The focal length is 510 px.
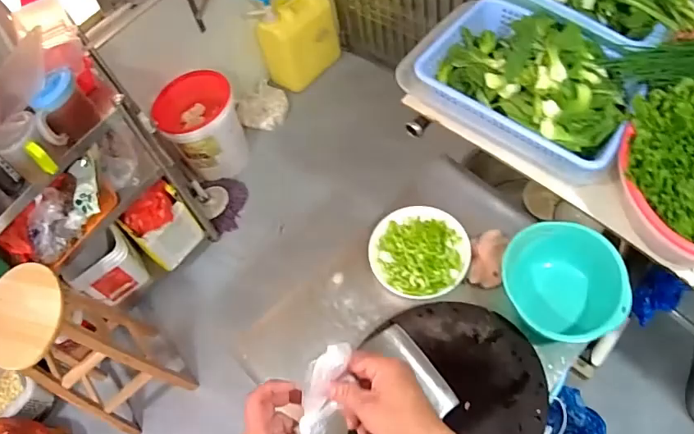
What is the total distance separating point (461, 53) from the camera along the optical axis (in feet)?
3.194

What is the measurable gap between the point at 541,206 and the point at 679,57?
1.002 metres

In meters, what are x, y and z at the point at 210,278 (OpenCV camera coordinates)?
(-0.488, 0.220, 1.760)

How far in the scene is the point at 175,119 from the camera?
6.025 ft

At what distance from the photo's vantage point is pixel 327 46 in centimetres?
211.7

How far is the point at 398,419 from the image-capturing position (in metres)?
0.442

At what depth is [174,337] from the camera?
5.629ft

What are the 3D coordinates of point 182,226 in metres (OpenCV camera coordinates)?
(-0.544, 0.030, 1.618)

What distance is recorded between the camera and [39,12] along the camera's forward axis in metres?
1.163

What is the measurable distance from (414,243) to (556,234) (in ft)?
0.854

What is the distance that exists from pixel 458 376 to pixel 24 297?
982 millimetres

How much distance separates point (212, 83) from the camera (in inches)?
69.76

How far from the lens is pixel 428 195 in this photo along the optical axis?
1.094m

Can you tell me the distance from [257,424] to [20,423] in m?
1.283

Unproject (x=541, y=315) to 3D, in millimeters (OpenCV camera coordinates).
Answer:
(344, 172, 833)

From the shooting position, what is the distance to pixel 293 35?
1.923 metres
